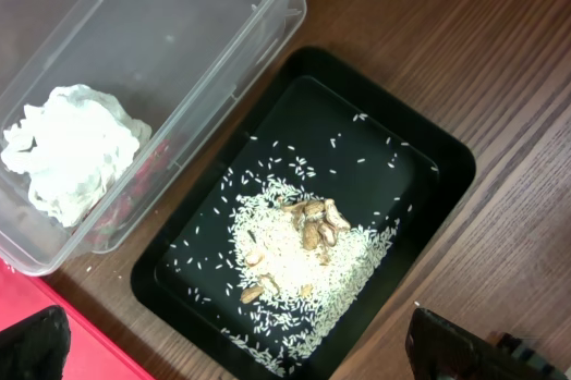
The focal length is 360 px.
The true width of the black tray is 272 mm.
From where the picture was taken, the black tray is about 337 mm away.
